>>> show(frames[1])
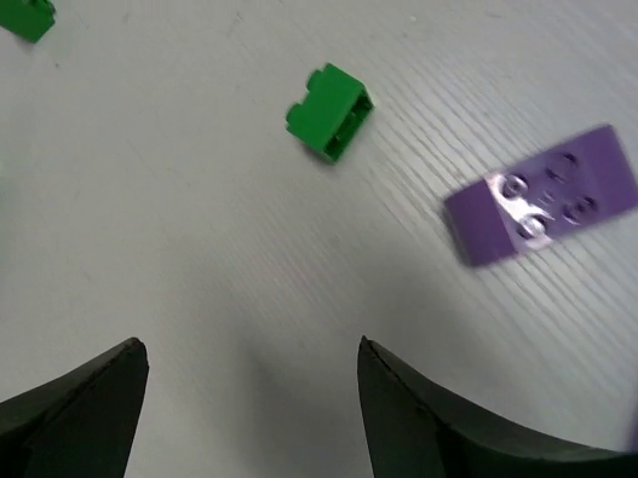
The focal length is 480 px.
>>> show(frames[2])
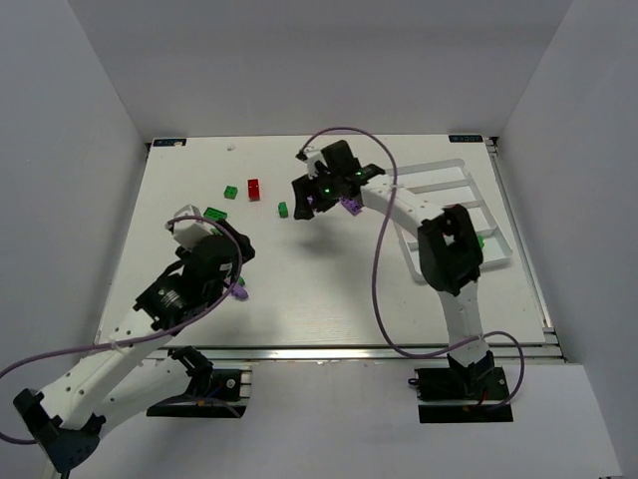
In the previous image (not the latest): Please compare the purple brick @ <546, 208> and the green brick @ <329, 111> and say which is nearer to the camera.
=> purple brick
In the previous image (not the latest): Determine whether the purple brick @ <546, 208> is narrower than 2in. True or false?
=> true
